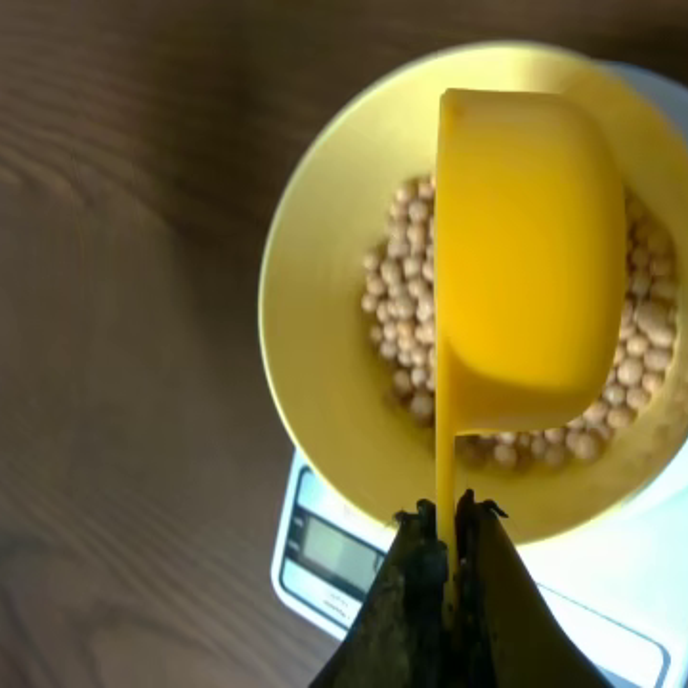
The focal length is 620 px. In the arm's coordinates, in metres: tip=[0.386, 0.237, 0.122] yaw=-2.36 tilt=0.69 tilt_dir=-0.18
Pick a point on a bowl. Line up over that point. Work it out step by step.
Bowl: pixel (354, 432)
Spot straight below the gripper: (529, 521)
Gap right in the picture ≈ -0.054 m
Gap up in the picture ≈ 0.018 m
Picture right, in the arm's axes = (cos(yaw), sin(yaw)) = (cos(-2.36), sin(-2.36)) = (-0.710, -0.704)
Picture up, in the arm's axes = (-sin(yaw), cos(yaw)) = (0.704, -0.710)
Move = gap right × picture right + gap up × picture up = -0.054 × (-0.710, -0.704) + 0.018 × (0.704, -0.710) = (0.051, 0.025) m
Goal = tip + move = (0.386, 0.237) + (0.051, 0.025) = (0.437, 0.262) m
Distance to move = √(0.051² + 0.025²) = 0.057 m
Lined up before moving (within 0.02 m)? 0.057 ≥ 0.02, so no
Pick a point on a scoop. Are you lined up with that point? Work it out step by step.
Scoop: pixel (528, 232)
Spot straight below the gripper: (529, 521)
Gap right in the picture ≈ 0.016 m
Gap up in the picture ≈ 0.050 m
Picture right, in the arm's axes = (cos(yaw), sin(yaw)) = (cos(-2.36), sin(-2.36)) = (-0.710, -0.704)
Picture up, in the arm's axes = (-sin(yaw), cos(yaw)) = (0.704, -0.710)
Move = gap right × picture right + gap up × picture up = 0.016 × (-0.710, -0.704) + 0.050 × (0.704, -0.710) = (0.024, -0.047) m
Goal = tip + move = (0.386, 0.237) + (0.024, -0.047) = (0.410, 0.190) m
Distance to move = √(0.024² + (-0.047)²) = 0.053 m
Lined up (within 0.02 m)? 0.053 ≥ 0.02, so no
